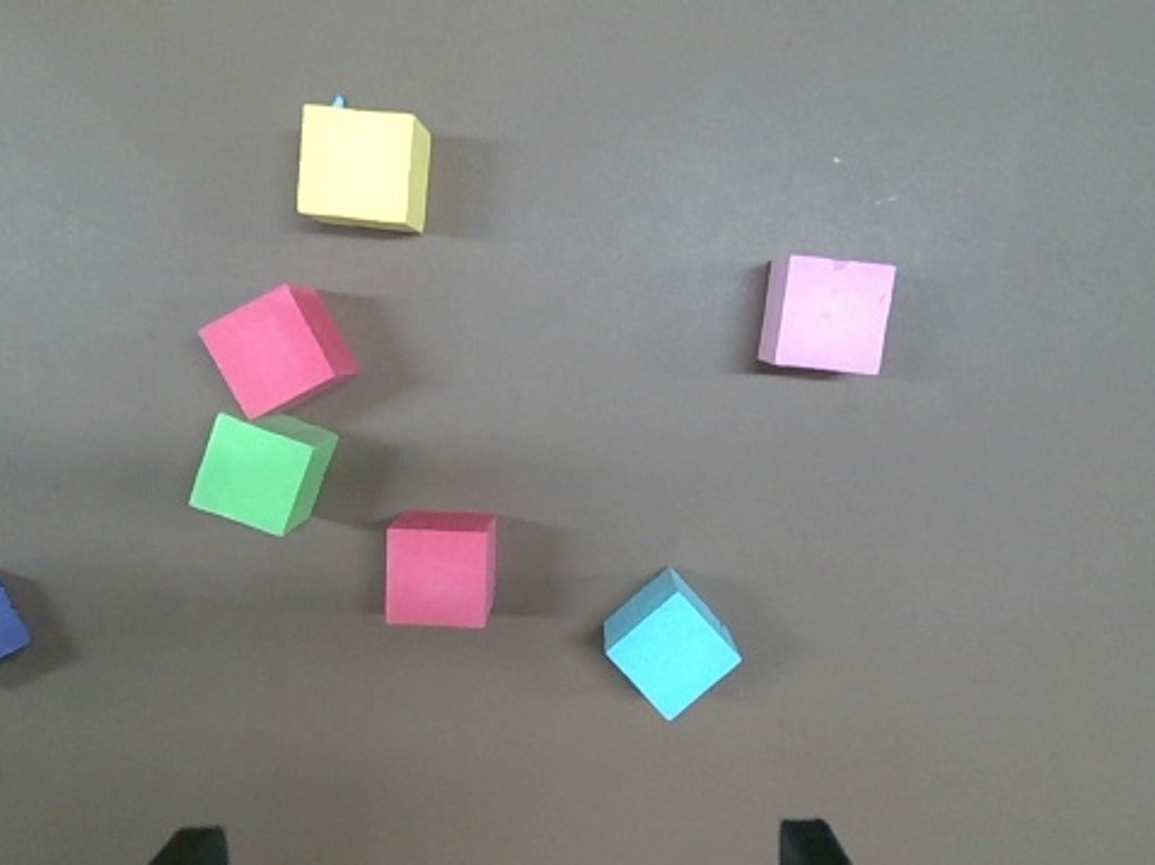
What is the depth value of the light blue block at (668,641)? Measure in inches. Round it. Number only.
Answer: 22
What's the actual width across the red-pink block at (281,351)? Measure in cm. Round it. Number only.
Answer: 7
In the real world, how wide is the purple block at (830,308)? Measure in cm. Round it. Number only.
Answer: 7
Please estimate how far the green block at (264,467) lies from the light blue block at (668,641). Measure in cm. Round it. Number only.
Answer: 26
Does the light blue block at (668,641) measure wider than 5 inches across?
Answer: nope
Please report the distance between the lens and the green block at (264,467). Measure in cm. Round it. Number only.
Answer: 55
